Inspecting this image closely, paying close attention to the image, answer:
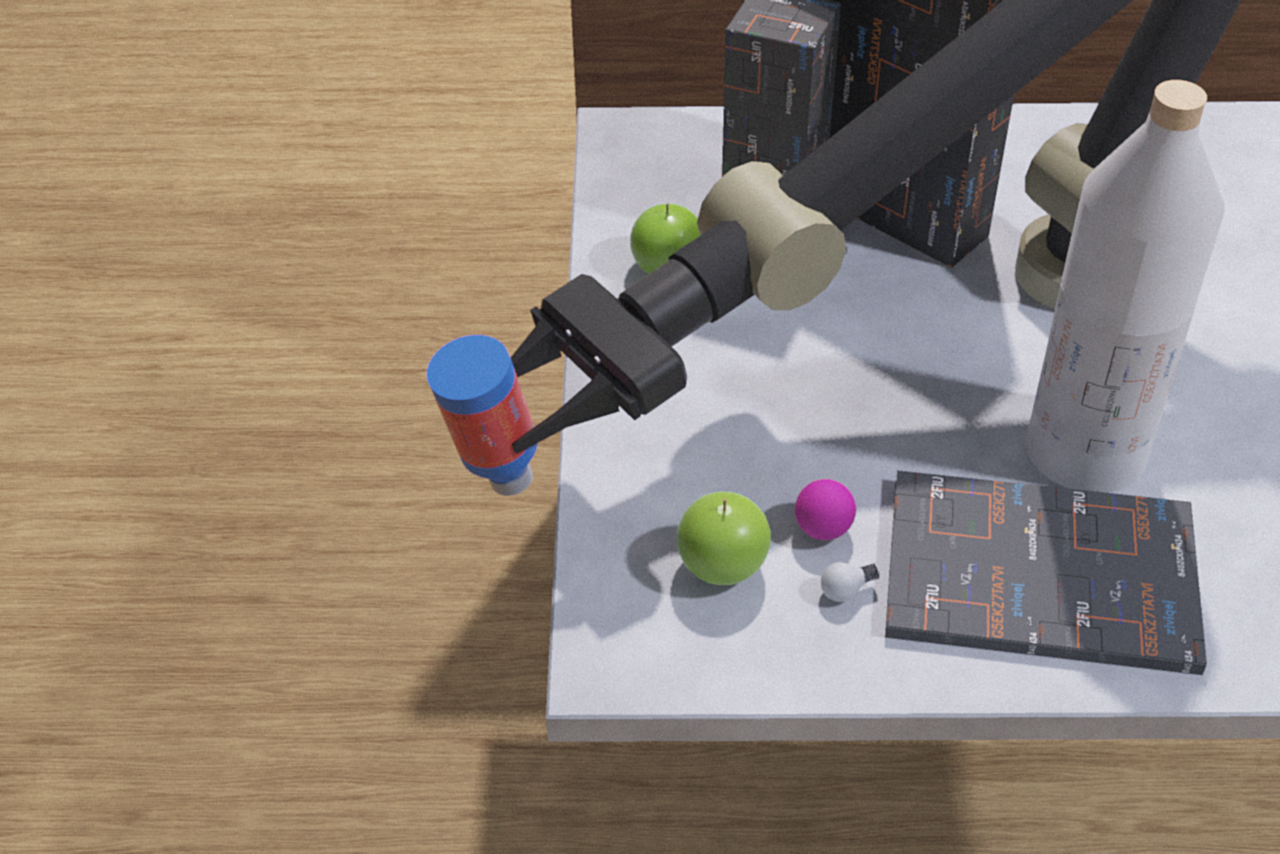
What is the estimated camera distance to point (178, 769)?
1.772 metres

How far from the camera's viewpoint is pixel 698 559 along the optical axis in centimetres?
109.3

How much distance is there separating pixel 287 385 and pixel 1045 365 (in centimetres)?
127.6

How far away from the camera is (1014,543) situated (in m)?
1.131

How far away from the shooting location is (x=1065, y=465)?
116.9 cm

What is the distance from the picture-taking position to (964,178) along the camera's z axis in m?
1.284

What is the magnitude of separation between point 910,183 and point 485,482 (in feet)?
2.876

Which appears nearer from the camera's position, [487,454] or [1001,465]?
[487,454]

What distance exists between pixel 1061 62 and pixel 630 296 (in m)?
0.738

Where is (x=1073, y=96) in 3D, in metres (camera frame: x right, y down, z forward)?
(0.441, -0.336, 1.670)

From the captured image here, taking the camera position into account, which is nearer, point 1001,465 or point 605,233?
point 1001,465

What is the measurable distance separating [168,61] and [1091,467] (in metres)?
2.003

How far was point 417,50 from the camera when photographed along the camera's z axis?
8.936ft

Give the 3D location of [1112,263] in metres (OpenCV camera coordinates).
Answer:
(0.298, -0.103, 1.035)

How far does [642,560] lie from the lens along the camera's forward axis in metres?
1.141

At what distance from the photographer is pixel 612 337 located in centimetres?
109.5
